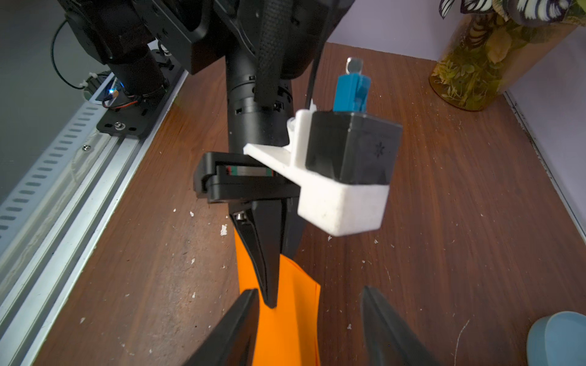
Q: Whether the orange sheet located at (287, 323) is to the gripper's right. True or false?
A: false
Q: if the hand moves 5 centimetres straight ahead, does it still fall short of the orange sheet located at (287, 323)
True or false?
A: false
